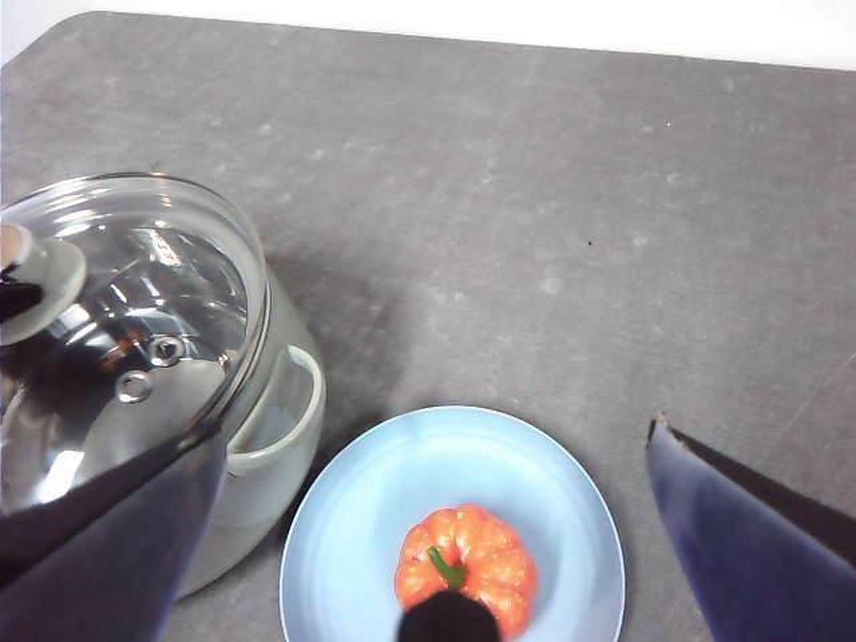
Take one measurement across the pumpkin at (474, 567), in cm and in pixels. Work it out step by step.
Physical size ≈ 7.4 cm
Endpoints: (402, 545), (536, 587)
Size in pixels = √((536 − 402)² + (587 − 545)²) = 140 px
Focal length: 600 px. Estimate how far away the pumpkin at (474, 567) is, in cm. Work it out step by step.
Distance = focal length × physical size ÷ size in pixels = 600 × 7.4 ÷ 140 = 31.7 cm
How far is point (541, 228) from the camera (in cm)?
52.3
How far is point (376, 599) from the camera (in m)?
0.365
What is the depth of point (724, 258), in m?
0.482
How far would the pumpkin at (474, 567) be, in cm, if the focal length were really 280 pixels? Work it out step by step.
Distance = focal length × physical size ÷ size in pixels = 280 × 7.4 ÷ 140 = 14.8 cm
